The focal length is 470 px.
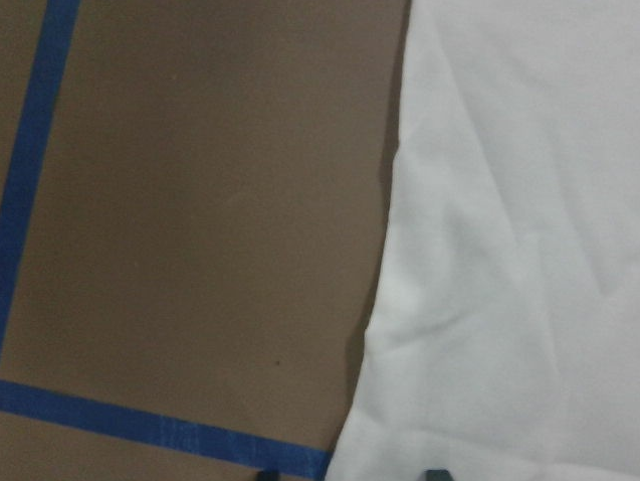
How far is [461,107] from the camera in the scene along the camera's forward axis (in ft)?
0.477

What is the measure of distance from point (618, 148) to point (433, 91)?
6.1cm

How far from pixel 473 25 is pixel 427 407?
0.392ft

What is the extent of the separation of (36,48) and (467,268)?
0.496ft

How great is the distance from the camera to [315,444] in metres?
0.146

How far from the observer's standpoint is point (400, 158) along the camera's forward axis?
0.482ft

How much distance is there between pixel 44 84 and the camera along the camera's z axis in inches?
5.73

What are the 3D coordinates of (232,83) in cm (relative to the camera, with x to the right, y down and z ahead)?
(-2.7, -4.9, 14.6)

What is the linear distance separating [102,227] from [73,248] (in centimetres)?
1.1

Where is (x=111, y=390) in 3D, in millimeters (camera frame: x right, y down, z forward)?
(-65, 47, 145)

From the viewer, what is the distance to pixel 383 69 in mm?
147

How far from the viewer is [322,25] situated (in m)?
0.147

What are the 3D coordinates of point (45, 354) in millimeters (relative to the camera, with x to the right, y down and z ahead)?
(-85, 36, 145)

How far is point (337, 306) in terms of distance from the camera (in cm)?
14.6

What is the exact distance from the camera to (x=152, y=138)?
14.6 centimetres

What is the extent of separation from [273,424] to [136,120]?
104 mm

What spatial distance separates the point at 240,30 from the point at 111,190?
64mm

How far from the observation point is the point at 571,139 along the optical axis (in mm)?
147
